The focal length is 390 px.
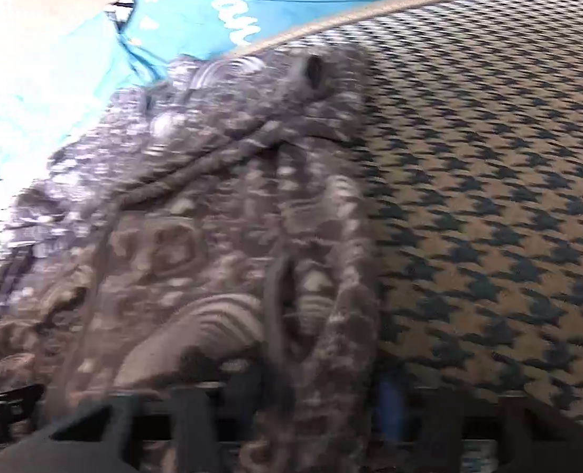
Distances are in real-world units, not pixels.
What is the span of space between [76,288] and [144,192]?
0.092 m

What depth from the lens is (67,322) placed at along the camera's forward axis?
23.8 centimetres

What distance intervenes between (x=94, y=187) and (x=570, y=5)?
24.76 inches

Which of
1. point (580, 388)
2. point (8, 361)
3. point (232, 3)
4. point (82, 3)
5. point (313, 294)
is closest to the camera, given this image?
point (580, 388)

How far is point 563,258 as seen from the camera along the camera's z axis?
15.6cm

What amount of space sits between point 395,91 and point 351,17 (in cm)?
24.5

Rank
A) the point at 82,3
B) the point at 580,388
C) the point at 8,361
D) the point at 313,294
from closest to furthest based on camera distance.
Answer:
the point at 580,388 → the point at 313,294 → the point at 8,361 → the point at 82,3

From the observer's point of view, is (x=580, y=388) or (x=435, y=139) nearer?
(x=580, y=388)

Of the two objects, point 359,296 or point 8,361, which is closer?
point 359,296

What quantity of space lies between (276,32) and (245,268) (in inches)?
17.20

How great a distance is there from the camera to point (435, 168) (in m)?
0.229

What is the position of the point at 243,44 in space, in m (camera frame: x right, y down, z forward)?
(-0.072, -0.278, 0.518)

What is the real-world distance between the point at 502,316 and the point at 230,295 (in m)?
0.126

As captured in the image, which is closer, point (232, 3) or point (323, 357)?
point (323, 357)

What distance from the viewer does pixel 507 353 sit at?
140mm

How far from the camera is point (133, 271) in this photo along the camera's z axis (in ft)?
0.782

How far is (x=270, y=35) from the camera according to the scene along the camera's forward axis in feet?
1.679

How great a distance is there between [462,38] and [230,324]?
378 mm

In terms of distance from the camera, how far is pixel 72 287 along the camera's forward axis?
263 millimetres

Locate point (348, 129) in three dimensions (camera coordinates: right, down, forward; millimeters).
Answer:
(39, -76, 268)

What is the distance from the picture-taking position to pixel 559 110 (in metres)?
0.232

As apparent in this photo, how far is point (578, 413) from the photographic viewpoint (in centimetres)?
11.0

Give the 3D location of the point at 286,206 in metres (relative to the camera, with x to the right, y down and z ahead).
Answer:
(-0.003, -0.018, 0.233)
